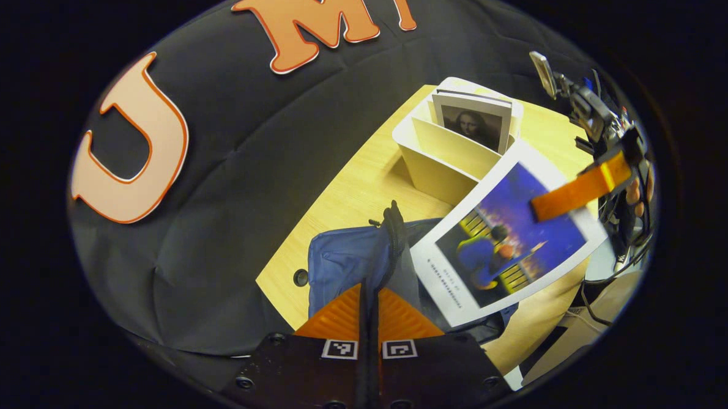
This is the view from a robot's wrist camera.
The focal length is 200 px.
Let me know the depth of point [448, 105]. ~326 mm
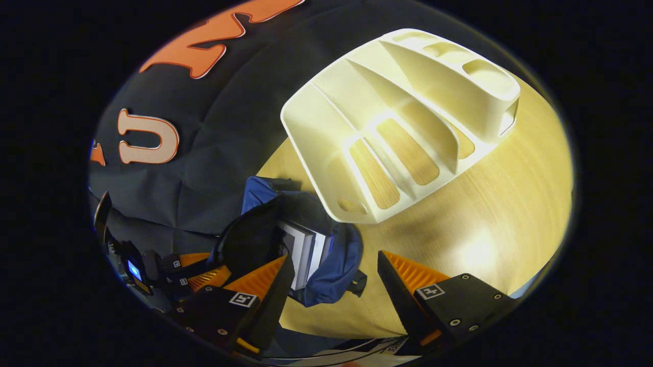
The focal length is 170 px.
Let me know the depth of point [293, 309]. ~407 mm
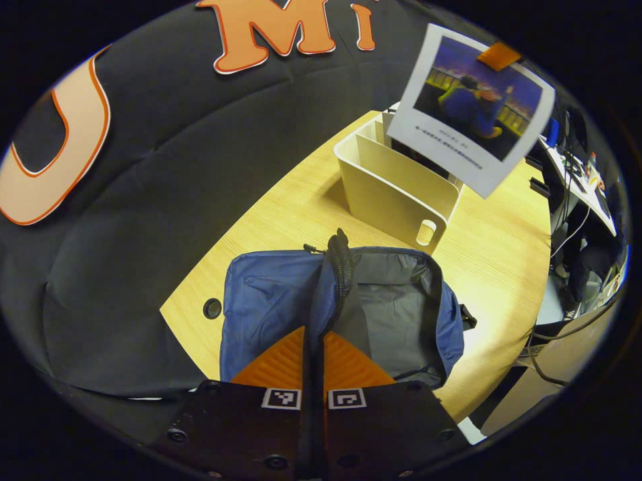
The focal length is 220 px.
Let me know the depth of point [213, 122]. ~303 mm
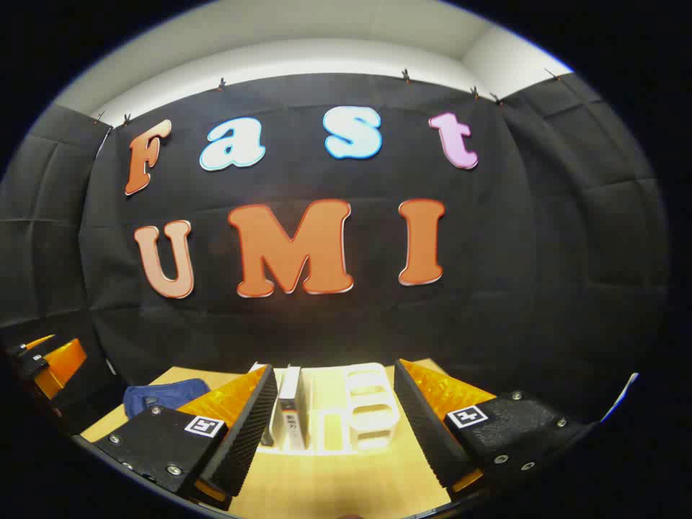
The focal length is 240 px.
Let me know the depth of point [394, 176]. ~704 mm
